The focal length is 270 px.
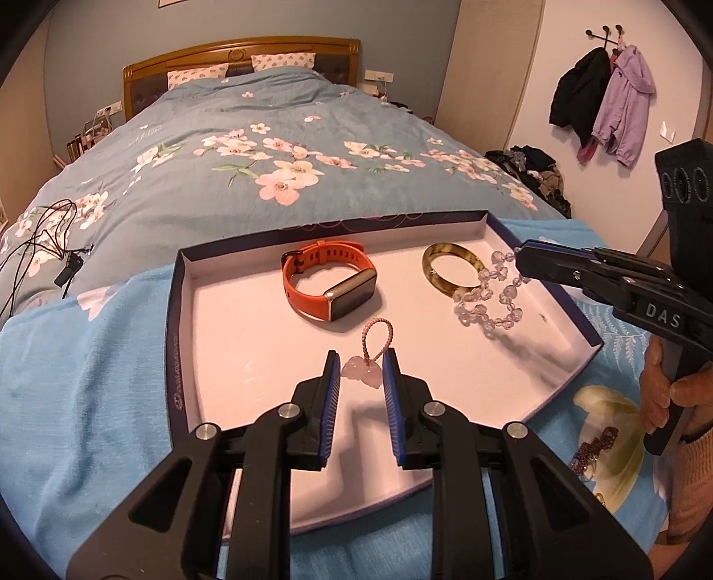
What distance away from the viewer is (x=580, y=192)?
115.4 centimetres

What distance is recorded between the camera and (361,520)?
102mm

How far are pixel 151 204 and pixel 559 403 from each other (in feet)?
1.824

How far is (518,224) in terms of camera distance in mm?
317

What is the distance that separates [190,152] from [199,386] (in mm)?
516

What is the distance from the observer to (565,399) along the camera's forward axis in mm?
159

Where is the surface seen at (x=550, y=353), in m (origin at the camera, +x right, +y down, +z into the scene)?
(0.162, 0.056, 0.188)

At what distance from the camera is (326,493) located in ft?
0.360

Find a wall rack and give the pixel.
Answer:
[606,38]

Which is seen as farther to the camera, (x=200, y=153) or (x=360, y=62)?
(x=360, y=62)

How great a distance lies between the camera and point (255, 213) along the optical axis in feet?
1.169

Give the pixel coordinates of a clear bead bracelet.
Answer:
[490,299]

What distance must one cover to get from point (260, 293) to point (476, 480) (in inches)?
6.99

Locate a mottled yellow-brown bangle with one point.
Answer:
(448,267)

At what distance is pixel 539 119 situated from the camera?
4.106 feet

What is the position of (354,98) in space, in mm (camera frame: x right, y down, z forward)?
(-27, -1046, 1259)

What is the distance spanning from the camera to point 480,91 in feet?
5.270

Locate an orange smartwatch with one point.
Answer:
[329, 285]

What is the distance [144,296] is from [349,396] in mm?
175

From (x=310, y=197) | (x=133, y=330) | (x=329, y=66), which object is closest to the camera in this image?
(x=133, y=330)

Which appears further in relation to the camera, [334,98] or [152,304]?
[334,98]

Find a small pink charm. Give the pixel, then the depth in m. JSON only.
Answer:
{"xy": [363, 374], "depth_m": 0.152}
